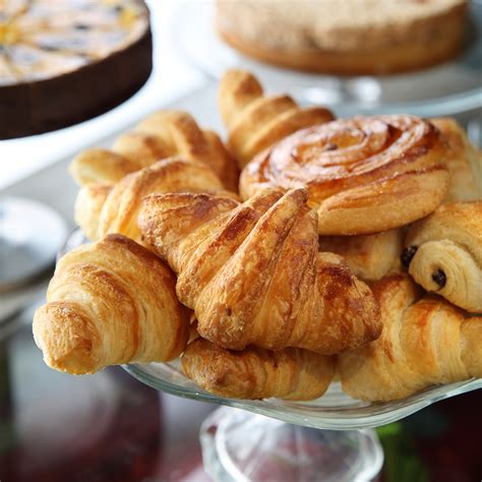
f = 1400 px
Along its longest axis, the croissant at pixel (258,273) measures 125 mm.
Width-wise, the croissant at pixel (258,273) comes in at 83 mm.
The distance from the camera to the croissant at pixel (258,273) is 638 mm.
